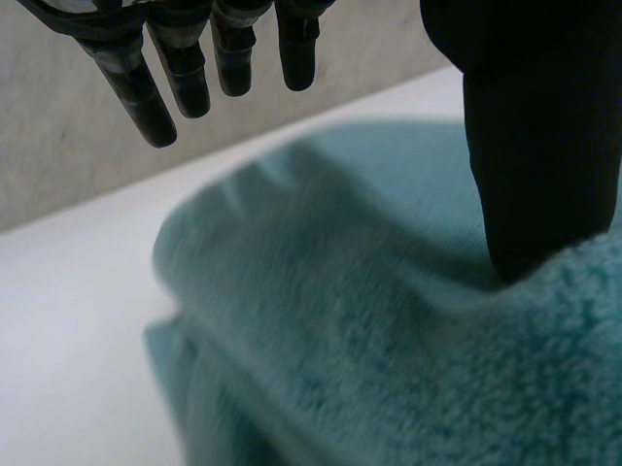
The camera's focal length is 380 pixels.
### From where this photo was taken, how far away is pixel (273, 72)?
around 64.2 cm

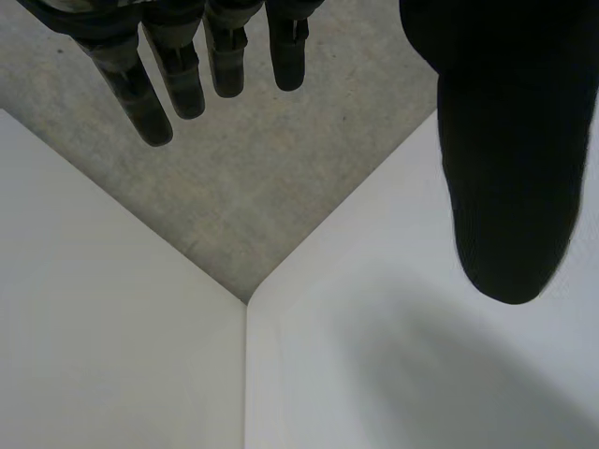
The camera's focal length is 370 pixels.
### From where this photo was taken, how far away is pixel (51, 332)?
around 31.8 cm

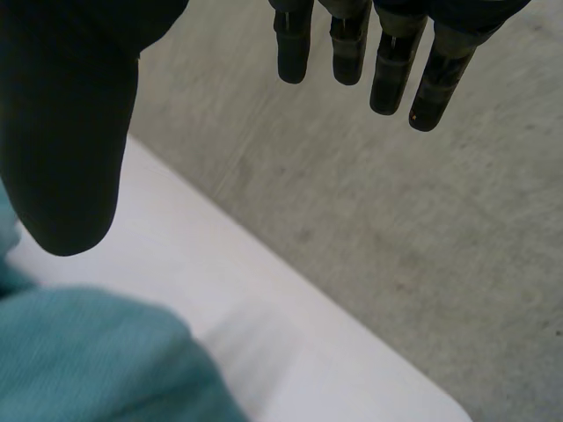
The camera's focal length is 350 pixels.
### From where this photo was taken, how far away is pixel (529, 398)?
around 58.4 cm

